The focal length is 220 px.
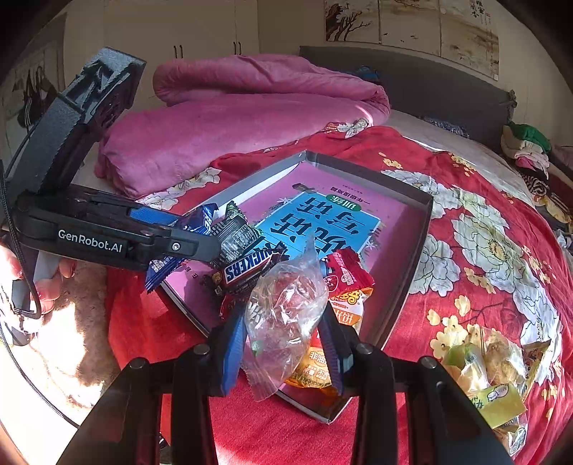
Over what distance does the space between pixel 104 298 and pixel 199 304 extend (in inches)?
5.32

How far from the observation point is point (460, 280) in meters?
0.18

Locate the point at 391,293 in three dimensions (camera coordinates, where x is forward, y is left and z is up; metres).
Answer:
(0.180, -0.097, -0.039)

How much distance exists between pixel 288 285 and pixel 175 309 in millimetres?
127

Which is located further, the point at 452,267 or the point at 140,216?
the point at 452,267

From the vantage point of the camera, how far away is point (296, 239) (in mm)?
233

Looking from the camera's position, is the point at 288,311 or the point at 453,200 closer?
the point at 288,311

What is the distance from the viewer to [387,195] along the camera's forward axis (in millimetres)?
291

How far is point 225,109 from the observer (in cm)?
41.7

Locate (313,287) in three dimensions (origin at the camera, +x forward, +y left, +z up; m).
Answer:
(0.102, -0.014, -0.017)

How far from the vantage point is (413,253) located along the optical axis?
0.675 feet

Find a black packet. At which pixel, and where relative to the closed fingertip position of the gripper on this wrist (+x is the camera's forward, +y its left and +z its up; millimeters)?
(233, 233), offset (76, 49, 53)

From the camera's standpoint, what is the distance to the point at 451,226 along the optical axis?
248mm

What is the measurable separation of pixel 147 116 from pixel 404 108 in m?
1.96

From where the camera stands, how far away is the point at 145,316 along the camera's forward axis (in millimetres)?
170

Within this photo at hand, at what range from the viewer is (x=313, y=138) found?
17.48 inches

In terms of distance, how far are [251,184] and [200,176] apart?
0.14m

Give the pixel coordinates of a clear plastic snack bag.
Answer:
(286, 307)

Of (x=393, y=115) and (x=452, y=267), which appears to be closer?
(x=452, y=267)
